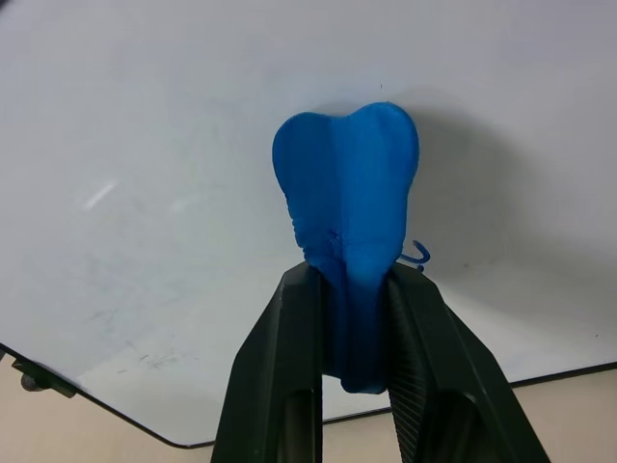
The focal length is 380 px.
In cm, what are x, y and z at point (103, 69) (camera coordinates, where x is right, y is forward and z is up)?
(-4.7, 8.9, 3.8)

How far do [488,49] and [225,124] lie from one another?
0.205 feet

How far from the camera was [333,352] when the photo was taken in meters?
0.083

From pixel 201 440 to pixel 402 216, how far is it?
216 mm

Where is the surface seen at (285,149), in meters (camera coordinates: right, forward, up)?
(-0.004, 0.087, 0.019)

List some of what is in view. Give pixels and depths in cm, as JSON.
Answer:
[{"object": "blue stroke", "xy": [426, 257], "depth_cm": 11.5}, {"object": "eraser", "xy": [349, 198], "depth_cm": 8.5}]

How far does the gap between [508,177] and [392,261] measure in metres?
0.042

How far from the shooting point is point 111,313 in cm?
15.2

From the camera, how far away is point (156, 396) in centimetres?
19.7

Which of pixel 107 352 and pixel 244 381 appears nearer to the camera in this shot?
pixel 244 381

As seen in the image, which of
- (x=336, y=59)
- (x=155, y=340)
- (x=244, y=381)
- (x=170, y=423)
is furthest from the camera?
(x=170, y=423)

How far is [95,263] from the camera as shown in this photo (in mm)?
133

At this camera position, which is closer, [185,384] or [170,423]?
[185,384]

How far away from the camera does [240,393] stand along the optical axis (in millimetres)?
62

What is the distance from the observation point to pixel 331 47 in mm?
84

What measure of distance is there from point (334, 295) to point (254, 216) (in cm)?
4.1

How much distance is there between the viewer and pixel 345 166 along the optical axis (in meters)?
0.086

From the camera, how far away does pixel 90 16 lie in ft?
0.272
